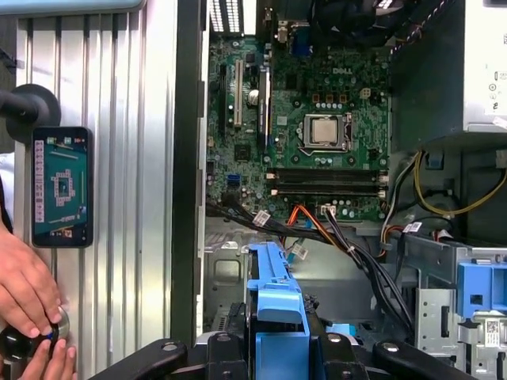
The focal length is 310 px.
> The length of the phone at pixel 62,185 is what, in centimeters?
around 16.4 cm
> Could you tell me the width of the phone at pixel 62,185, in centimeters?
around 8.2 cm
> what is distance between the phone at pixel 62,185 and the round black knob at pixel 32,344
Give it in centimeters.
around 20.9 cm
